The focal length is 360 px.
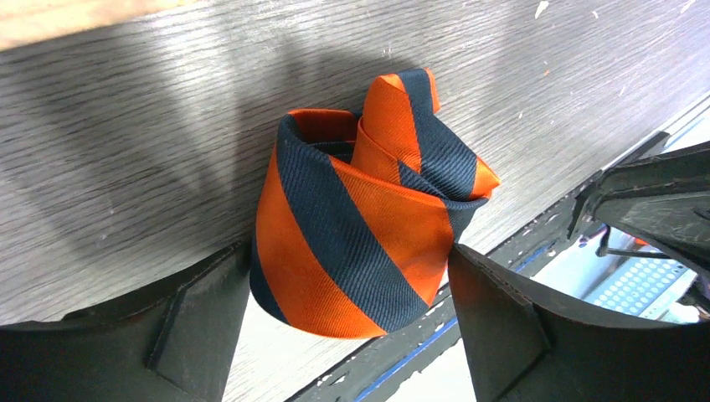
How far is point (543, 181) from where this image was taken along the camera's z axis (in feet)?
1.010

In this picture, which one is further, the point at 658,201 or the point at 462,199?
the point at 658,201

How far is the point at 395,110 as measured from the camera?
0.359ft

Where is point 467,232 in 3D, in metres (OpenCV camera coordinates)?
(0.083, 0.021, 0.267)

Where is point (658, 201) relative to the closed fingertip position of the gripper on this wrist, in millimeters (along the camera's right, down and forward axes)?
(130, -19, 1)

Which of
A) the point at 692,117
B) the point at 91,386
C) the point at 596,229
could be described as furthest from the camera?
the point at 692,117

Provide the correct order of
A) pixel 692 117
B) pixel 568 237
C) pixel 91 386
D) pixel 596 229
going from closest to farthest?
1. pixel 91 386
2. pixel 568 237
3. pixel 596 229
4. pixel 692 117

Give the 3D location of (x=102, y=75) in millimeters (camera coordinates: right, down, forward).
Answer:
(-66, -33, 94)

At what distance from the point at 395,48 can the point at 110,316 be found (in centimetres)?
13.1

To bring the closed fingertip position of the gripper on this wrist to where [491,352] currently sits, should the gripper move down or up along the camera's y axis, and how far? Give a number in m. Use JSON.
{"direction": "down", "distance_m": 0.024}

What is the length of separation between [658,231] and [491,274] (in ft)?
0.357

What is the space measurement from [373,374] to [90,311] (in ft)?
0.838

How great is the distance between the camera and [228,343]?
121mm

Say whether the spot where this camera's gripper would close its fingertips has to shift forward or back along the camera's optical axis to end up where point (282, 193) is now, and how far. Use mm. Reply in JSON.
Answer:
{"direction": "back", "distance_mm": 36}

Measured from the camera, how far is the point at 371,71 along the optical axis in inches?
5.68

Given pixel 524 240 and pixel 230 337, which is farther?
pixel 524 240

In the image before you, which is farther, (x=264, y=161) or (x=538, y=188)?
(x=538, y=188)

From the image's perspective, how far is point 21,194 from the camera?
96mm

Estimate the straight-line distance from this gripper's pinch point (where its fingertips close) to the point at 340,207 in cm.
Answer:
4.3

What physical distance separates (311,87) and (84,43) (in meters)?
0.067

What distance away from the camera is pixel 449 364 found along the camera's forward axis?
394mm

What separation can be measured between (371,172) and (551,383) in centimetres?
7.0

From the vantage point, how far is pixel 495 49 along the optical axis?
18.4 centimetres

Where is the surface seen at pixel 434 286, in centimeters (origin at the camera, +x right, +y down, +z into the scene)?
(3.1, 3.2, 13.8)

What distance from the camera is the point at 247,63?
0.375ft

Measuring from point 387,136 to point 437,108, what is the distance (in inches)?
2.20

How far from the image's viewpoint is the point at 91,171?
0.103 metres
